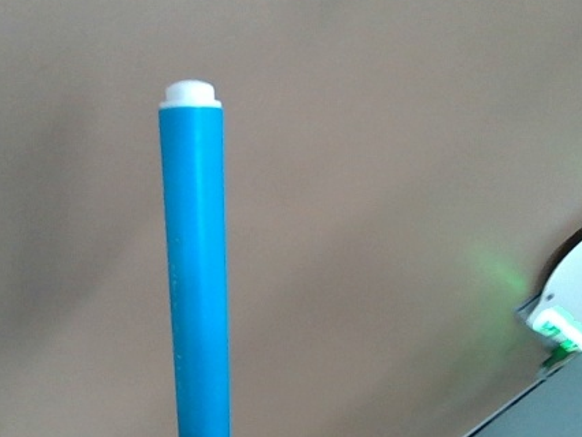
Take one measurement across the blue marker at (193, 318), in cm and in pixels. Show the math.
Physical span: about 1.5 cm
Opposite edges: (171, 320), (227, 317)
Apparent span = sqrt((227 - 171)^2 + (320 - 317)^2) = 56 px
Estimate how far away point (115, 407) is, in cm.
47.6
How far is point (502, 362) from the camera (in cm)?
66.6
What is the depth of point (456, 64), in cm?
36.9
